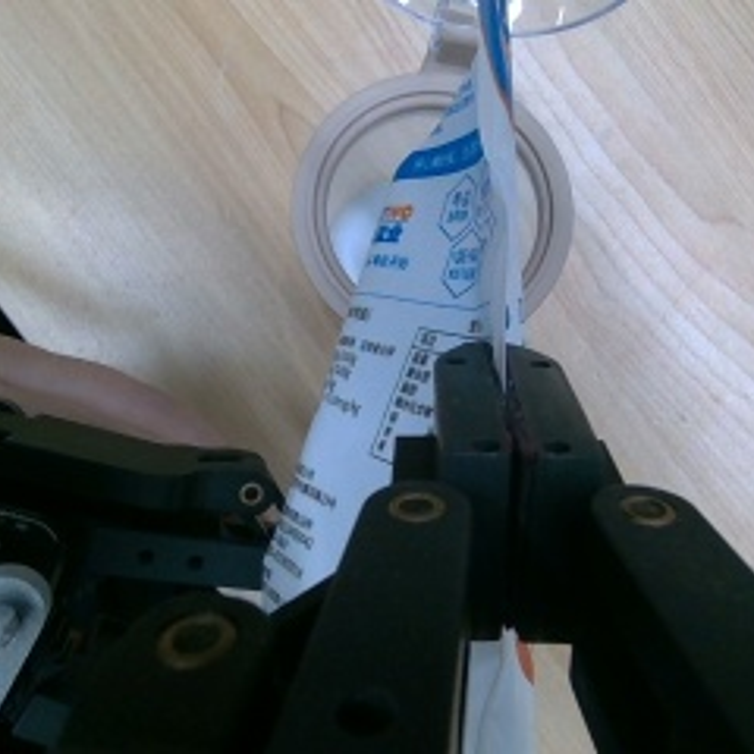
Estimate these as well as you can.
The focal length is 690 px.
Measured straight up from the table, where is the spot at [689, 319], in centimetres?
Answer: Roughly 0.0 centimeters.
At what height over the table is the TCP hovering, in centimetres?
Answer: Roughly 17.1 centimeters.
